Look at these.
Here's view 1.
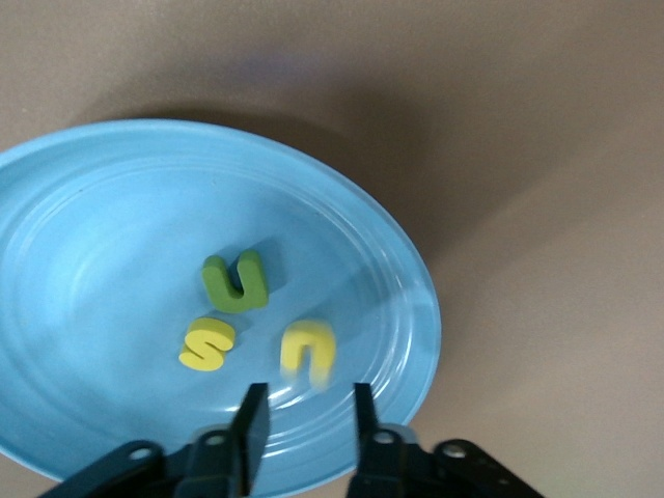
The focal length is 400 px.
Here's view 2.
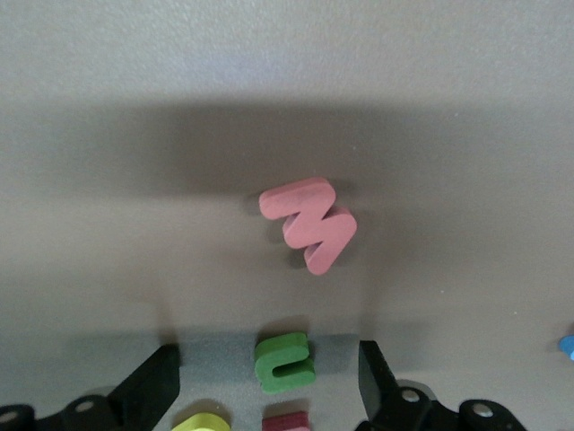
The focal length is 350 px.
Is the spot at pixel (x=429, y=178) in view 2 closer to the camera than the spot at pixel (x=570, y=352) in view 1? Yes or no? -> yes
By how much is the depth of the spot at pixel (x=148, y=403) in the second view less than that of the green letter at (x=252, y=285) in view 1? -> 1.4 in
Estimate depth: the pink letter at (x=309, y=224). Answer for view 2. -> about 4.7 in
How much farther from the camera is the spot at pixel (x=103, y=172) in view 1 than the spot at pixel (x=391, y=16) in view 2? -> 1.1 in
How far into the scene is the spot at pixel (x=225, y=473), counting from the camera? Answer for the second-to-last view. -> about 3.7 in
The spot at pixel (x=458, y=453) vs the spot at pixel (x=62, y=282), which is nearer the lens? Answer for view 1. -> the spot at pixel (x=458, y=453)
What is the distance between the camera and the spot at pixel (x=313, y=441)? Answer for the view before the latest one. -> about 8.1 in
